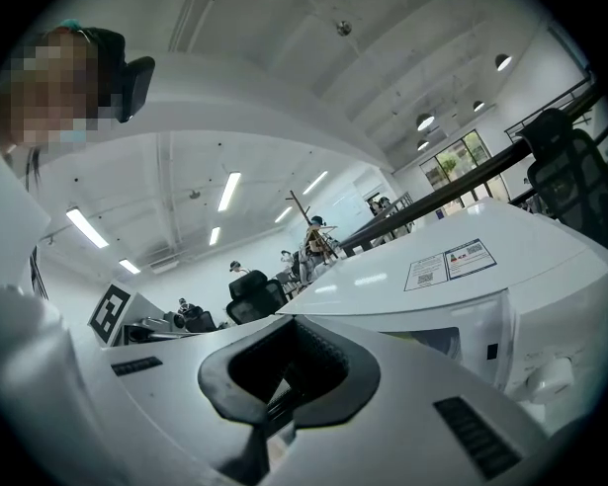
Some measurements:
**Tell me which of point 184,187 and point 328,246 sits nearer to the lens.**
point 328,246

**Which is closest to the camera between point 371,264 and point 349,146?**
point 371,264

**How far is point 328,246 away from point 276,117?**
4.3 feet

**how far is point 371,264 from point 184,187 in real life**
12.1 feet

